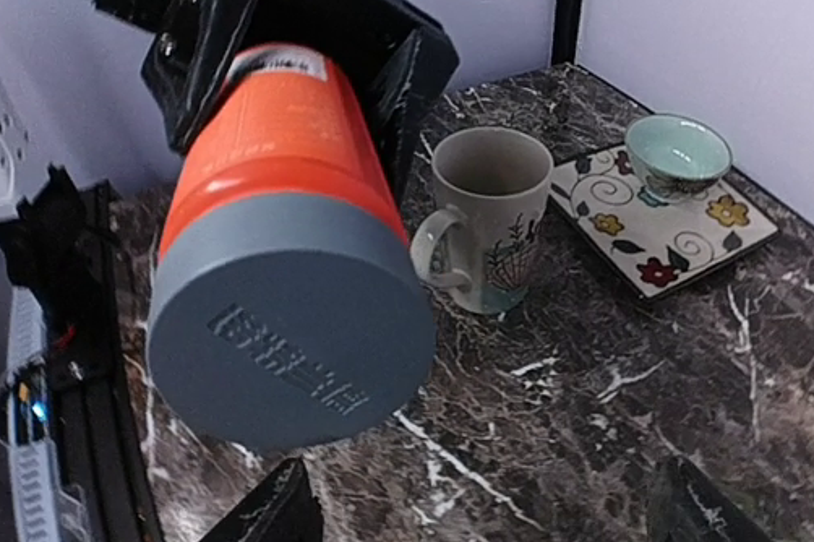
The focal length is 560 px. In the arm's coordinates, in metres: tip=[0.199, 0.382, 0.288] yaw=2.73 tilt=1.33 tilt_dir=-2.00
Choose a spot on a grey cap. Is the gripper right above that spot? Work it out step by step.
Grey cap: at (294, 331)
Where the gripper would land: below the picture
Gap right in the picture ~ -0.031 m
Gap up in the picture ~ 0.013 m
Picture right, in the arm's axes = (cos(yaw), sin(yaw)) = (cos(2.73), sin(2.73)) = (-0.916, 0.400)
Picture up, in the arm's axes = (-sin(yaw), cos(yaw)) = (-0.400, -0.916)
Move = gap right * picture right + gap up * picture up = -0.031 * (-0.916, 0.400) + 0.013 * (-0.400, -0.916) = (0.023, -0.024) m
Goal = tip + move = (0.199, 0.382) + (0.023, -0.024) = (0.222, 0.358) m
Distance to move = sqrt(0.023**2 + (-0.024)**2) = 0.033 m
Lined up (within 0.02 m)? 0.033 >= 0.02, so no
